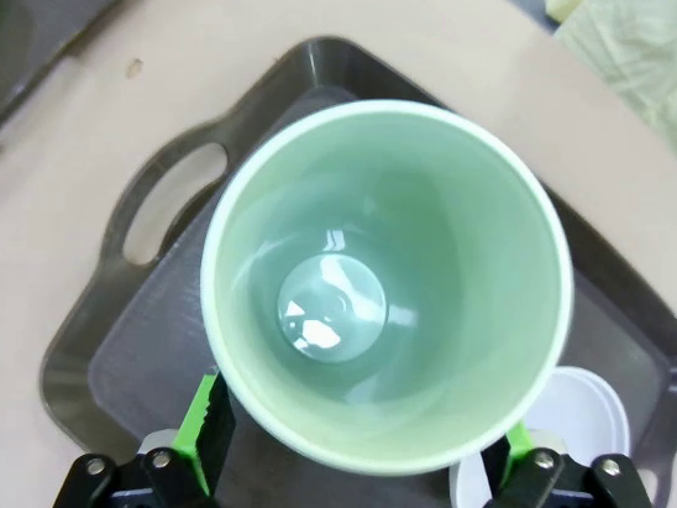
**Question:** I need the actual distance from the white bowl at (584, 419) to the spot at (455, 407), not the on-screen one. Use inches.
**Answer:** I get 6.9 in.

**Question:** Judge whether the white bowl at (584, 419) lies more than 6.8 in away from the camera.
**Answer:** yes

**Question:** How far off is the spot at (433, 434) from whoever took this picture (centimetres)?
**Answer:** It's about 10.6 cm away.

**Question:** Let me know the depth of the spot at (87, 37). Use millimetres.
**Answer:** It's roughly 270 mm from the lens.

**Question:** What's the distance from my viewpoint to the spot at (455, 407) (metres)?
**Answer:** About 0.115 m from the camera.

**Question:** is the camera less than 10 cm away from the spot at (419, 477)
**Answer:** no

